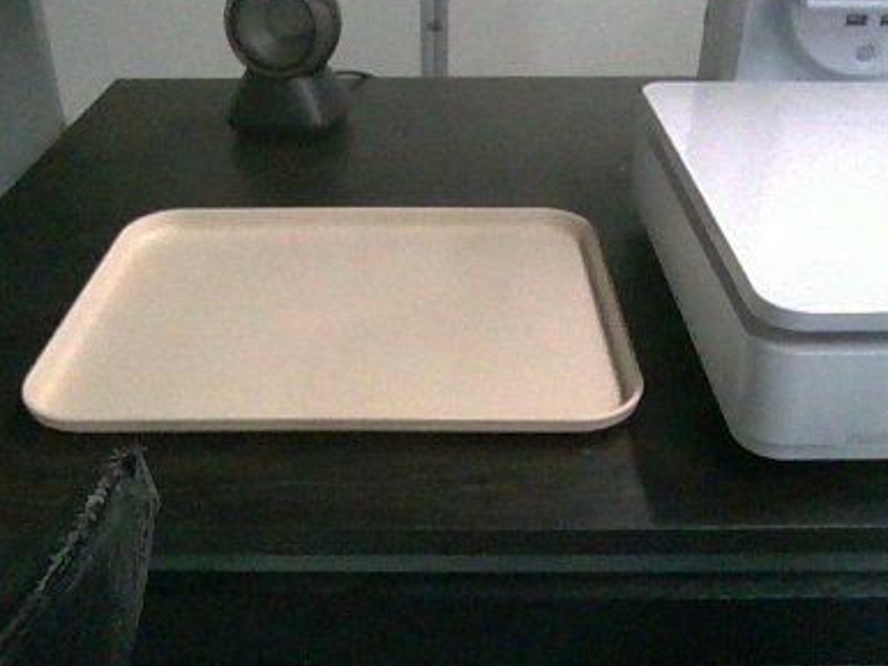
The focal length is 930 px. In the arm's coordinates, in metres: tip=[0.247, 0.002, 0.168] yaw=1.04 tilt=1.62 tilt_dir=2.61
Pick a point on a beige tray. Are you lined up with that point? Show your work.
Beige tray: at (222, 319)
Spot straight below the gripper: below the picture
Error right in the picture ≈ -0.130 m
Error up in the picture ≈ 0.371 m
Picture right, in the arm's axes = (cos(yaw), sin(yaw)) = (cos(1.04), sin(1.04)) = (0.506, 0.862)
Picture up, in the arm's axes = (-sin(yaw), cos(yaw)) = (-0.862, 0.506)
Move = error right * picture right + error up * picture up = -0.130 * (0.506, 0.862) + 0.371 * (-0.862, 0.506) = (-0.386, 0.076) m
Goal = tip + move = (0.247, 0.002) + (-0.386, 0.076) = (-0.139, 0.078) m
Length of the move = sqrt((-0.386)^2 + 0.076^2) = 0.393 m
Lined up (within 0.02 m)? 0.393 >= 0.02, so no
